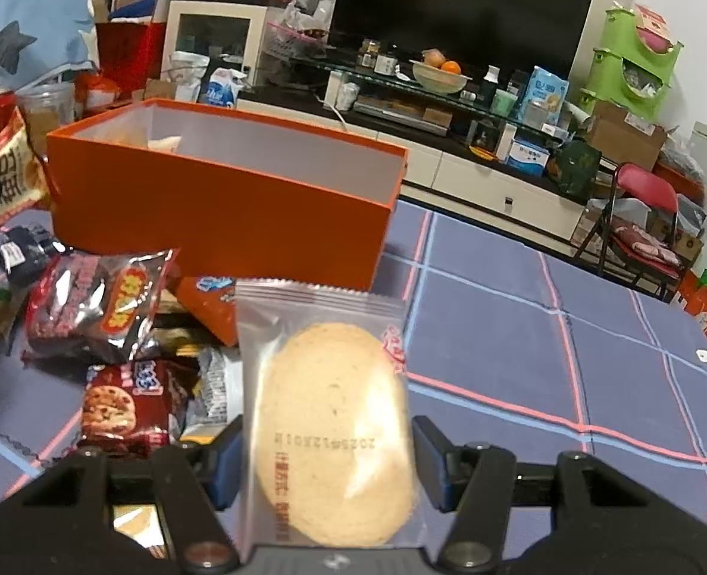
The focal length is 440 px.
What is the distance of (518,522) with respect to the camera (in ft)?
0.707

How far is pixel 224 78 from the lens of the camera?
163.1 centimetres

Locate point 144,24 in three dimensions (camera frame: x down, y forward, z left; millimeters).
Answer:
(-1156, 1514, 882)

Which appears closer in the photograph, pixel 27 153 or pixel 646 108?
pixel 27 153

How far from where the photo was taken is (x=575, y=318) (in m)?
0.434

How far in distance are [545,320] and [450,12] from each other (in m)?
1.606

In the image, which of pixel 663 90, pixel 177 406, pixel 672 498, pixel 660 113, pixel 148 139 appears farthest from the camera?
pixel 660 113

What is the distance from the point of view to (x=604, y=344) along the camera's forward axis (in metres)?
0.405

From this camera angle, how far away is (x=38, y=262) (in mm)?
292

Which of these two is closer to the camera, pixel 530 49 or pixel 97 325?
pixel 97 325

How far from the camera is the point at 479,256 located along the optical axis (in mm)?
499

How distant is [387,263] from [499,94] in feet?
4.397

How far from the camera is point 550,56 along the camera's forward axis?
1.481 metres

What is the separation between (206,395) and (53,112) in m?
0.480

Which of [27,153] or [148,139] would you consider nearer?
[27,153]

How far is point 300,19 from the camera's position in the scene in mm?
1599

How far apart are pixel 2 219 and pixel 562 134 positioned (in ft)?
5.469

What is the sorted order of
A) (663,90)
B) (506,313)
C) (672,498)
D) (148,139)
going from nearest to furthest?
(672,498) → (506,313) → (148,139) → (663,90)

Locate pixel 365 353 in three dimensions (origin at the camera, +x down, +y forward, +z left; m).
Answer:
(0.021, 0.142, -0.004)

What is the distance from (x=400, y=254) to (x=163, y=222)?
24.0cm

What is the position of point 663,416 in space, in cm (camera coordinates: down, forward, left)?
(11.4, 32.6, -29.1)

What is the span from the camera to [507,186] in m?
1.507

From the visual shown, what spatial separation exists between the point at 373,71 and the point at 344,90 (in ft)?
0.438
